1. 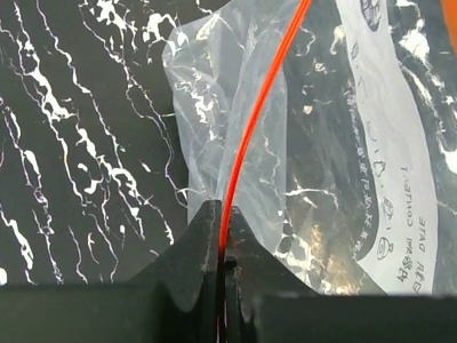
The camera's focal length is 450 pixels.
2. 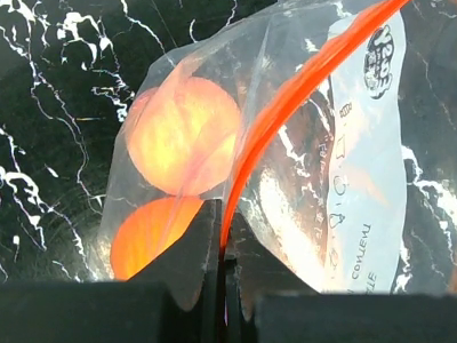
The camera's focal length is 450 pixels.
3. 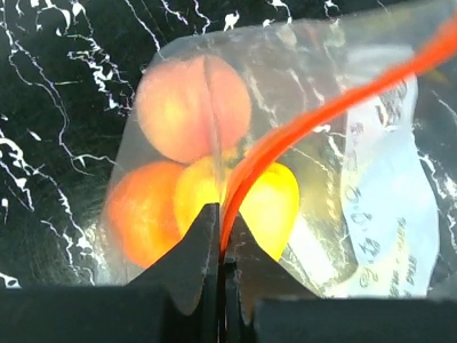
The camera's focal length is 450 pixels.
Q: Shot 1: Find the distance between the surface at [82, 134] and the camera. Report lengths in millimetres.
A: 399 mm
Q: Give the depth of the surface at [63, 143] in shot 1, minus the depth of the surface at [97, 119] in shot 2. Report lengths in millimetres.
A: 63 mm
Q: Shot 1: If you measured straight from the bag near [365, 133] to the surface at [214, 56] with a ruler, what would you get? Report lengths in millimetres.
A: 122 mm
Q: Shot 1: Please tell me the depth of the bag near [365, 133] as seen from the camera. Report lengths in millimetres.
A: 283 mm
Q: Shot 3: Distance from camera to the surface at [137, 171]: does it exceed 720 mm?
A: nope
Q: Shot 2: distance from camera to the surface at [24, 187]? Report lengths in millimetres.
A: 345 mm
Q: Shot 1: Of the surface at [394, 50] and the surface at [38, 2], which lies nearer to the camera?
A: the surface at [394, 50]
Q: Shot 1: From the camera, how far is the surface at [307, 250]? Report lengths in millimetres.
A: 308 mm
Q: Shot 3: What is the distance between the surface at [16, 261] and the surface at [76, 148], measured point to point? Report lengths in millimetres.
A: 105 mm
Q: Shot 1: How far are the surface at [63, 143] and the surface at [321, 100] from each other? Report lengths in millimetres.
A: 244 mm
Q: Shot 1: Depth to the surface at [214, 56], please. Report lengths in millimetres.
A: 325 mm
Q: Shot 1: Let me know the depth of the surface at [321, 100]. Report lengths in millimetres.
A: 293 mm
